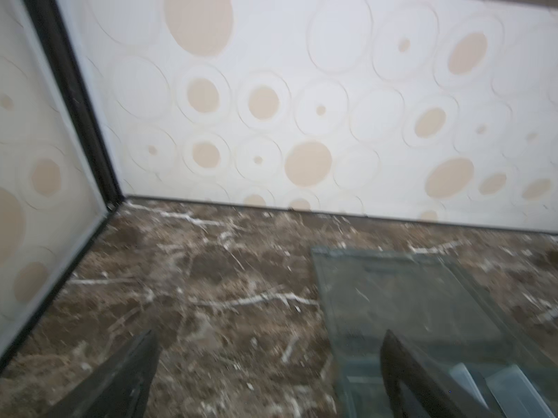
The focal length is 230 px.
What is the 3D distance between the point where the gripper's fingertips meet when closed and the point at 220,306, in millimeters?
295

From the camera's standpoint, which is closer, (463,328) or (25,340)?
(25,340)

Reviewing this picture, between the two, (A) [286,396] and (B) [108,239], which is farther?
(B) [108,239]

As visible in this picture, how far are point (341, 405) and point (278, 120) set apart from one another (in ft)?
1.43

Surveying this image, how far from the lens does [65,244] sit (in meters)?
0.43

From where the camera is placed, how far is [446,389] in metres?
0.07

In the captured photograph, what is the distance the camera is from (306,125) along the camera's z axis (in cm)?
47.7

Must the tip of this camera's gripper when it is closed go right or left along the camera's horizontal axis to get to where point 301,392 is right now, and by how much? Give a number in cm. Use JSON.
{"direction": "right", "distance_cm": 3.3}

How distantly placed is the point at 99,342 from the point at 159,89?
1.284 feet

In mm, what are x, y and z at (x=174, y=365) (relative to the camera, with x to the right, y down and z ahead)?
(-135, 187, 296)

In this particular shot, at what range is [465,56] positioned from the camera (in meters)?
0.42

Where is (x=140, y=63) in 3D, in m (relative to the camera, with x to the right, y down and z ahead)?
(-0.244, -0.238, 0.400)

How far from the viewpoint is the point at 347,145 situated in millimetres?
508

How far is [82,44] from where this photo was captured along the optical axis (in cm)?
38.0

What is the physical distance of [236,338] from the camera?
1.087ft

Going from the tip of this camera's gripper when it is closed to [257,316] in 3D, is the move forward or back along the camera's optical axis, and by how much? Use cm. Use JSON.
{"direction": "forward", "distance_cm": 26.5}

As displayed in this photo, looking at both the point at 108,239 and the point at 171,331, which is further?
the point at 108,239

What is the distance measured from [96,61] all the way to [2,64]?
0.12m

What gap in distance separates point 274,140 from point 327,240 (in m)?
0.23

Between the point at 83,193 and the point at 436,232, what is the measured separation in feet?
2.57

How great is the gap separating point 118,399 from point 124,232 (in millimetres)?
446

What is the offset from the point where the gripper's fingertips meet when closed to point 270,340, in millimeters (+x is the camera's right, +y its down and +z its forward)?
(-8, 124, 242)

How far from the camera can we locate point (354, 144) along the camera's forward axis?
50.8 centimetres

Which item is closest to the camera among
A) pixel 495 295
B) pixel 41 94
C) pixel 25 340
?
pixel 25 340

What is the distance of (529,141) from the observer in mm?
526

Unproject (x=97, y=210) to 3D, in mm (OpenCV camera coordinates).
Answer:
(-413, 3, 516)

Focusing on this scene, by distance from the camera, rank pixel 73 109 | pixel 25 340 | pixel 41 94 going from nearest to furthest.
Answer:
1. pixel 25 340
2. pixel 41 94
3. pixel 73 109
